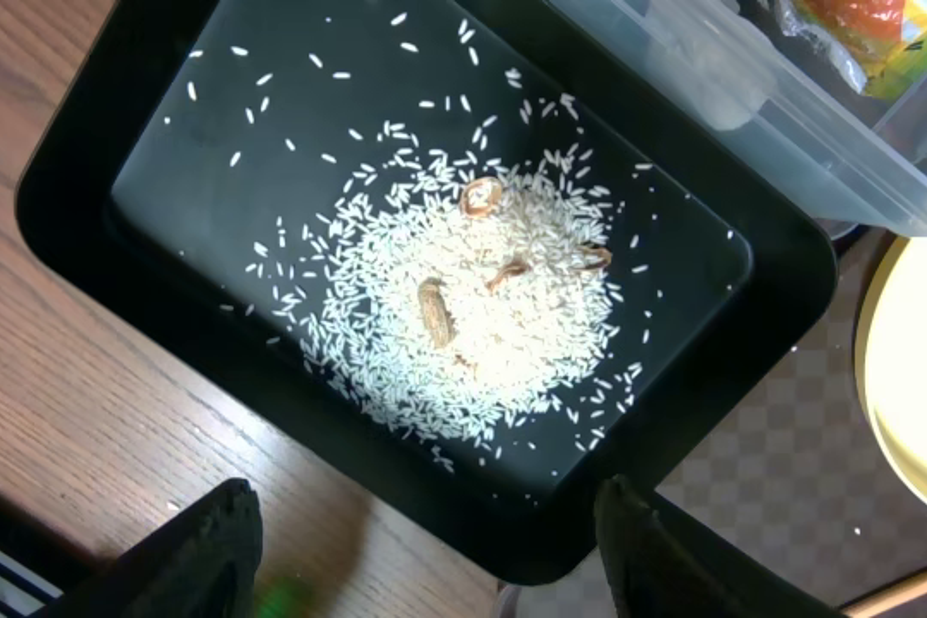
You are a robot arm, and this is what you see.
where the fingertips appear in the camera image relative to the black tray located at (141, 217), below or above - below
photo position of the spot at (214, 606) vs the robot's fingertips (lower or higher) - lower
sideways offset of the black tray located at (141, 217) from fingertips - left by 5in
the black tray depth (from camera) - 10in
